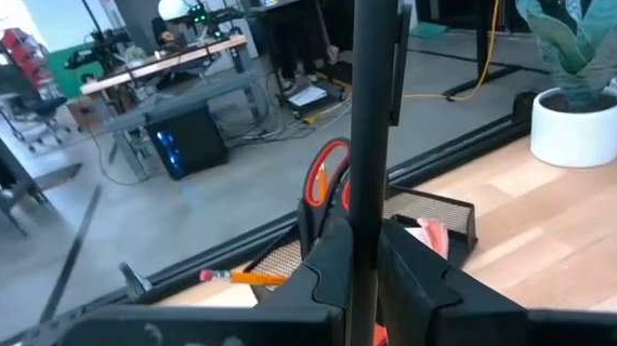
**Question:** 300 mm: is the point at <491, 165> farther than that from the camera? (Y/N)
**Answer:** Y

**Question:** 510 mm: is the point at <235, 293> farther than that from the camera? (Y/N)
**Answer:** N

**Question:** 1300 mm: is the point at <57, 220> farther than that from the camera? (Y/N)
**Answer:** Y

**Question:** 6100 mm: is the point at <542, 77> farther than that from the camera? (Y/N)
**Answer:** N

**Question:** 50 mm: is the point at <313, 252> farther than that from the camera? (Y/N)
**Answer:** Y

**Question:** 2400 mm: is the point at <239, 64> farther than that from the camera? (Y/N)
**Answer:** Y

